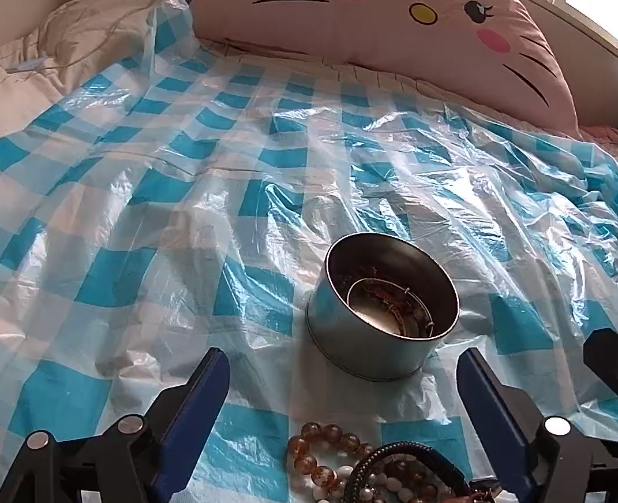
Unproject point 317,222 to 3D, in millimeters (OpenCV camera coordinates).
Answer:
(8, -27, 322)

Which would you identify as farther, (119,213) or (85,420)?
(119,213)

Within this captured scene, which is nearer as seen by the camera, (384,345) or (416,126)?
(384,345)

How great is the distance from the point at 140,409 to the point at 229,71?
2.278ft

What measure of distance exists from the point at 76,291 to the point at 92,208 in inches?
3.35

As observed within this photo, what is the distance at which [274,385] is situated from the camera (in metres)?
0.195

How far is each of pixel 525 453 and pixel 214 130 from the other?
0.477 m

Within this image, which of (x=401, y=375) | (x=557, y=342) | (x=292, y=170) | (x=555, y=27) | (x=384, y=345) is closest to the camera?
(x=384, y=345)

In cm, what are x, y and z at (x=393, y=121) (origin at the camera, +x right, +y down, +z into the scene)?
(14.8, -23.5, 60.0)

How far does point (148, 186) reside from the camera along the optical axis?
0.314m

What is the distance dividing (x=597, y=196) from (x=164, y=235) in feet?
2.432

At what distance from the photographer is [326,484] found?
0.151 m

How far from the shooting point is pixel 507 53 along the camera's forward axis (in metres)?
0.710

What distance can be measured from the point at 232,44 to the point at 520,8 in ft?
2.663

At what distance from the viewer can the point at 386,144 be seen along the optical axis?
0.531m

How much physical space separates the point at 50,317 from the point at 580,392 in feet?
1.394

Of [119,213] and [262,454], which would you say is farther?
[119,213]

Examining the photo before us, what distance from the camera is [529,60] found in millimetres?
713

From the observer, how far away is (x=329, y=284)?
21.3 centimetres

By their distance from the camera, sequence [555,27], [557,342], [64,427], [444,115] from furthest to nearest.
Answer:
[555,27]
[444,115]
[557,342]
[64,427]

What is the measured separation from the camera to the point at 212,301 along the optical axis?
8.96 inches

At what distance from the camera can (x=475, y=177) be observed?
0.445 metres

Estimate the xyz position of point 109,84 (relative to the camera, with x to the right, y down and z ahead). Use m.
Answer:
(-0.306, -0.250, 0.433)
